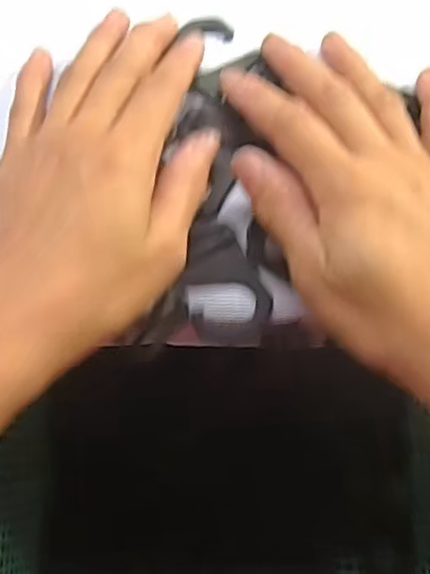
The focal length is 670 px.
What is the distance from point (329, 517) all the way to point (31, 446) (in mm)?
207

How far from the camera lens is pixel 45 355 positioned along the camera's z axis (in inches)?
8.79

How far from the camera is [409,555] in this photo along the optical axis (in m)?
0.459

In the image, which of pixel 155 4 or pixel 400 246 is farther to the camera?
pixel 155 4

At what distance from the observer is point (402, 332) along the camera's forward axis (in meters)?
0.236

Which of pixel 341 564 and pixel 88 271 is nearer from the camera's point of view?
pixel 88 271

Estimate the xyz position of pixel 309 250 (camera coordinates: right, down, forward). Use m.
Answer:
(0.034, -0.013, 0.248)

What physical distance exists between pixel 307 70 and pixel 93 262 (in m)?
0.122

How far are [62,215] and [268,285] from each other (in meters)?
0.093

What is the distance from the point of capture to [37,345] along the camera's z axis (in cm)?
22.1

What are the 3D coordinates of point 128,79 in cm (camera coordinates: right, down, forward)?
(-3.5, -8.3, 26.3)

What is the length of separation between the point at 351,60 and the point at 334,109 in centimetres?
3.4

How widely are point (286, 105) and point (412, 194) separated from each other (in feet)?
0.198

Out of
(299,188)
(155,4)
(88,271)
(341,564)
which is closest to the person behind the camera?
(88,271)

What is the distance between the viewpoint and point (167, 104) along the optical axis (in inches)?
10.15

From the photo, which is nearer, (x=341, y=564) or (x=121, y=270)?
(x=121, y=270)

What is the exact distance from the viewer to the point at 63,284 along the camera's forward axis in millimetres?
223

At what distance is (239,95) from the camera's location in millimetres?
272

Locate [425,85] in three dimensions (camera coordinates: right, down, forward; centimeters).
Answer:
(9.0, -8.7, 29.5)

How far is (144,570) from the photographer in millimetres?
437

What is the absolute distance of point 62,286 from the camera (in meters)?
0.223

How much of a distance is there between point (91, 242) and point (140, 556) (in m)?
0.287

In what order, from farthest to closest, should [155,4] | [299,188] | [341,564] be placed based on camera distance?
[341,564]
[155,4]
[299,188]
